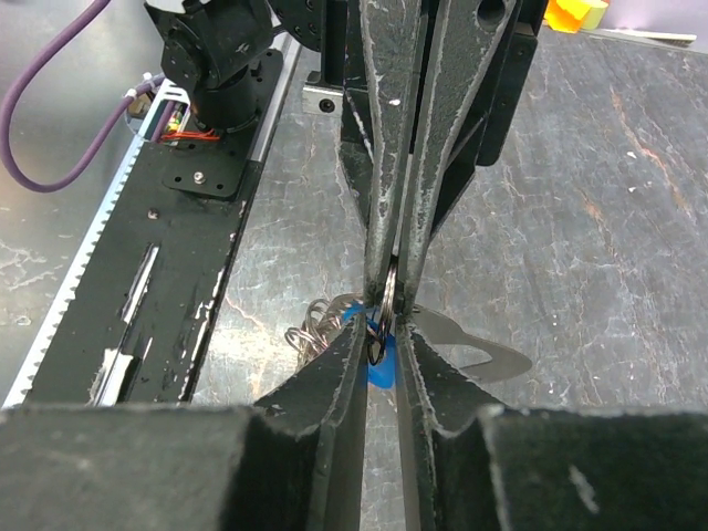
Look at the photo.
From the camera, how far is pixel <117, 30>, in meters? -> Roughly 0.553 m.
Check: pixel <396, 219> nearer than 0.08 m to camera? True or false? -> False
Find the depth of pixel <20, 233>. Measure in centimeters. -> 43.7 cm, roughly.
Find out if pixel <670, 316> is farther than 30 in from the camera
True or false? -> False
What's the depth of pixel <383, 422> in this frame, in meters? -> I'd estimate 0.375 m.
